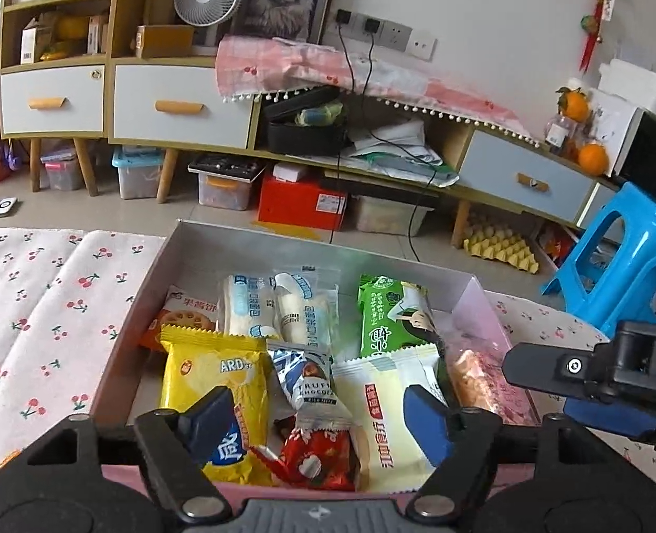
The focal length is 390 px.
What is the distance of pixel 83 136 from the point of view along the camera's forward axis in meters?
0.85

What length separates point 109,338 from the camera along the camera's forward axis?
229 mm

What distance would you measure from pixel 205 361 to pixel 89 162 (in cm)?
101.4

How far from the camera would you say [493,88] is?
1099mm

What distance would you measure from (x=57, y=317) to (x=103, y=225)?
2.526 feet

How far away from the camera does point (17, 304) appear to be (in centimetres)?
22.6

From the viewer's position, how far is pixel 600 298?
0.77 meters

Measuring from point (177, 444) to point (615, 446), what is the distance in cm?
35.6

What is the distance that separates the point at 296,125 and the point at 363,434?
0.81 m

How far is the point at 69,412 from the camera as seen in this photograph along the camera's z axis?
17.7 cm

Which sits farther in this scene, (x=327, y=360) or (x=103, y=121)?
(x=103, y=121)

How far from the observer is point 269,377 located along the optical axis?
0.20 metres

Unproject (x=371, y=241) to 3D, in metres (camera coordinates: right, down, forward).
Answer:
(0.118, -0.070, 1.070)

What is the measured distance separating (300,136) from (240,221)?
0.912 feet

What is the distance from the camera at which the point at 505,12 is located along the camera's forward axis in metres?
0.96

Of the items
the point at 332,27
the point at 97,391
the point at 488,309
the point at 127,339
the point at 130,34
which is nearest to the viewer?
the point at 97,391

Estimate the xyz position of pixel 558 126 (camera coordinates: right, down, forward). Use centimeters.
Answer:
(66.9, -42.2, 94.8)

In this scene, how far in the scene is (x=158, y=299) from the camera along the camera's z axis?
23.9 cm

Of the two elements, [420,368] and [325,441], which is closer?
[325,441]

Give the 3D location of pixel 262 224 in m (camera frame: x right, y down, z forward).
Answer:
(-0.172, -0.112, 1.024)

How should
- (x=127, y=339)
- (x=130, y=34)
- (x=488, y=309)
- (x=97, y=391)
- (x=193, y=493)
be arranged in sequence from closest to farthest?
1. (x=193, y=493)
2. (x=97, y=391)
3. (x=127, y=339)
4. (x=488, y=309)
5. (x=130, y=34)

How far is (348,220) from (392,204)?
13.5cm

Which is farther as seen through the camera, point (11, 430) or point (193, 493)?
point (11, 430)
